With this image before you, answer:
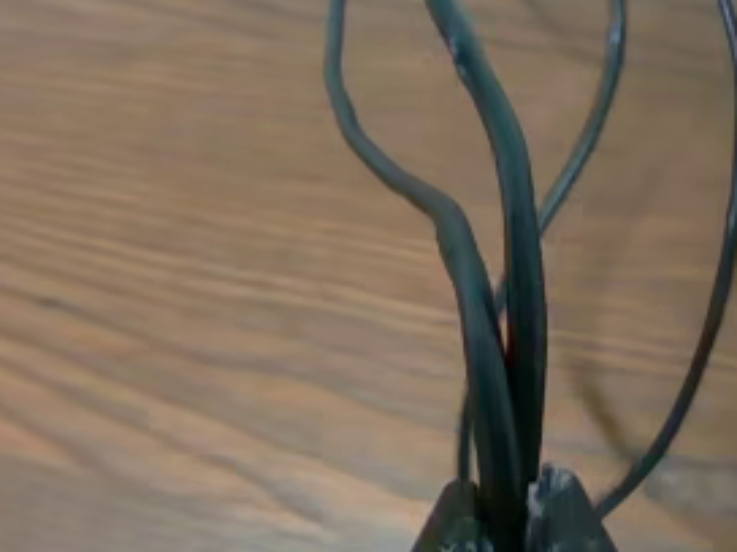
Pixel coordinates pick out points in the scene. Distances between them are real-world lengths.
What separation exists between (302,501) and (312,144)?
0.139 m

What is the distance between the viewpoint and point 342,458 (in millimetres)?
325

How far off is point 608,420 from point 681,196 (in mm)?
86

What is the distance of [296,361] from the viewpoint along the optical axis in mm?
340

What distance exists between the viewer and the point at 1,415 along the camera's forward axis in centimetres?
37.4

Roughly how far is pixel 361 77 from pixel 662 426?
0.598 feet

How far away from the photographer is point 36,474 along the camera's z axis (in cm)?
36.2

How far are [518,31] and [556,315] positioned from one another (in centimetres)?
11.8

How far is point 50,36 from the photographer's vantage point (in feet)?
1.365

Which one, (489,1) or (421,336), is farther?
(489,1)

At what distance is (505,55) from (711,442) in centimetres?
16.7

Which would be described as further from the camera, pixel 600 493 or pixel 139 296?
pixel 139 296

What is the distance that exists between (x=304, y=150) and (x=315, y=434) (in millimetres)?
114

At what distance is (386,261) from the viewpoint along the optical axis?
0.339 m

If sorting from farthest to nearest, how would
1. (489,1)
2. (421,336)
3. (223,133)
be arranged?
(223,133) → (489,1) → (421,336)

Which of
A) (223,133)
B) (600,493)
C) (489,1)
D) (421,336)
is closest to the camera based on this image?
(600,493)

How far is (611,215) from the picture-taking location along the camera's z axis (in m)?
0.316

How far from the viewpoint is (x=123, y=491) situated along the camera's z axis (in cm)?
34.9

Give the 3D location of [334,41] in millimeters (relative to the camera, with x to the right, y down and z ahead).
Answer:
(-13, -98, 368)

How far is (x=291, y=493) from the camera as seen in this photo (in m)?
0.328

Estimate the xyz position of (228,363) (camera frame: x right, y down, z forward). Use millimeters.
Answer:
(-52, 33, 349)

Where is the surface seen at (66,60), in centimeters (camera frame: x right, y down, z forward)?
(-13.3, -9.7, 41.0)
